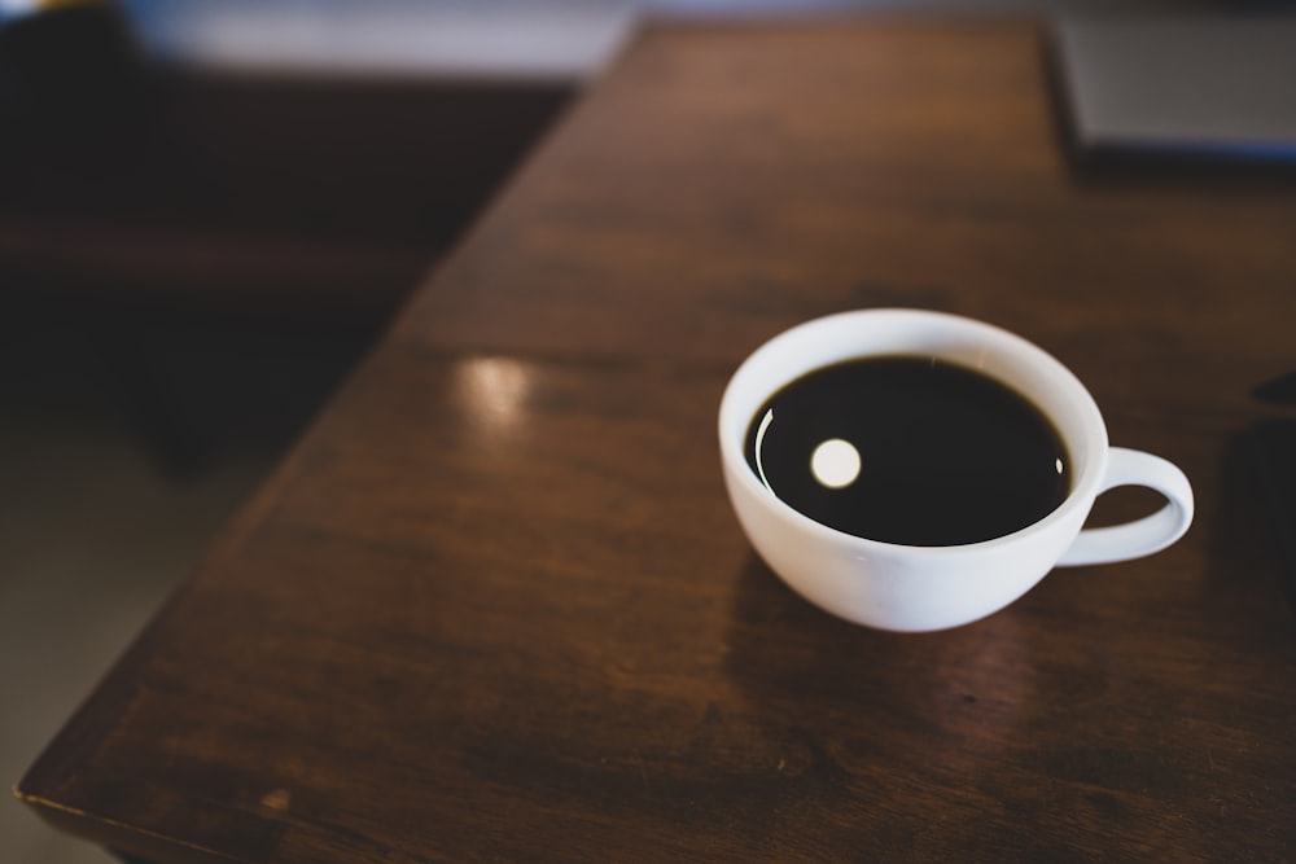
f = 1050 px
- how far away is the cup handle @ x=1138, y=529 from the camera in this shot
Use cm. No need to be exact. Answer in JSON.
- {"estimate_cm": 27}
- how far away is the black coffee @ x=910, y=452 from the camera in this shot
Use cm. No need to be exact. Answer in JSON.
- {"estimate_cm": 28}
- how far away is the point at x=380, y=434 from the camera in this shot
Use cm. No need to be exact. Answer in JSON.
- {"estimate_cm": 36}
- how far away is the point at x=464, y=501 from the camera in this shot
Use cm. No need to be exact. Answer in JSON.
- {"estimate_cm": 34}
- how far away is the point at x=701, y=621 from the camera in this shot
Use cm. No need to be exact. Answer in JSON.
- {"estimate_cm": 29}
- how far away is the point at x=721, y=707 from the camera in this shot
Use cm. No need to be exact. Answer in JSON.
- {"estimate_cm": 28}
